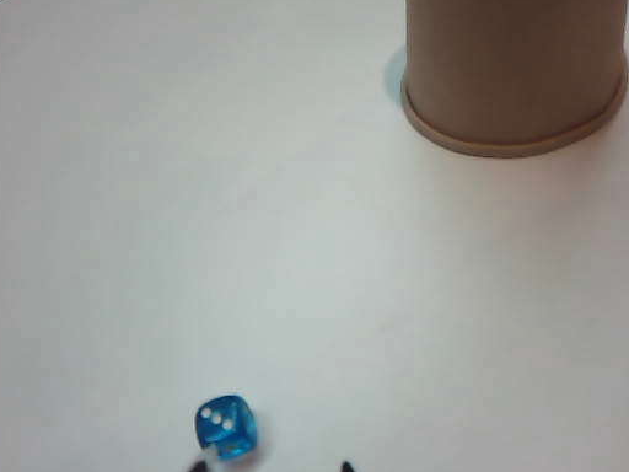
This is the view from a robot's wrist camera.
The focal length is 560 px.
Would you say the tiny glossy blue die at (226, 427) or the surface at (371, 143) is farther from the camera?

The surface at (371, 143) is the more distant one.

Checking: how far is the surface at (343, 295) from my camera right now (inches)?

That's 6.2 in.

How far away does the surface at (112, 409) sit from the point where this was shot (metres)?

The camera is 0.153 m from the surface at (112, 409).

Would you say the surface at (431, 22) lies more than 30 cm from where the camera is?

No

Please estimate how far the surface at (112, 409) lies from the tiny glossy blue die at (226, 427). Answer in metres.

About 0.043 m apart.

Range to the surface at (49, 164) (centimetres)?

Somewhere near 22.8 cm.

